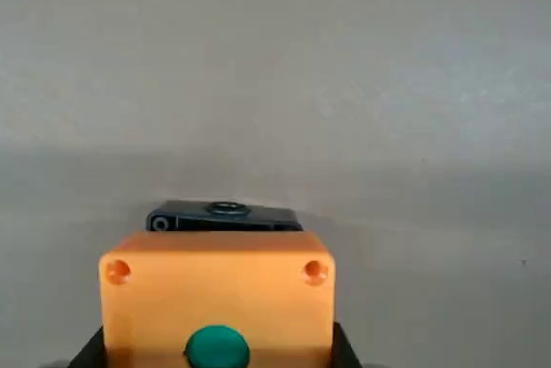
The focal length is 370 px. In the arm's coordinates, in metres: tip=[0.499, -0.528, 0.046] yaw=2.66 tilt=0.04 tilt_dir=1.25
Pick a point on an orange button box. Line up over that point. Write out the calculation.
Orange button box: pixel (216, 330)
Where the gripper would land: (225, 330)
Gap right in the picture: about -0.001 m
Gap up in the picture: about 0.015 m
Picture right, in the arm's axes = (cos(yaw), sin(yaw)) = (cos(2.66), sin(2.66)) = (-0.886, 0.463)
Picture up, in the arm's axes = (-sin(yaw), cos(yaw)) = (-0.463, -0.886)
Move = gap right * picture right + gap up * picture up = -0.001 * (-0.886, 0.463) + 0.015 * (-0.463, -0.886) = (-0.006, -0.014) m
New position = tip + move = (0.499, -0.528) + (-0.006, -0.014) = (0.493, -0.542) m
Distance to move = sqrt((-0.006)^2 + (-0.014)^2) = 0.015 m
Already lined up (within 0.02 m)? 0.015 < 0.02, so yes
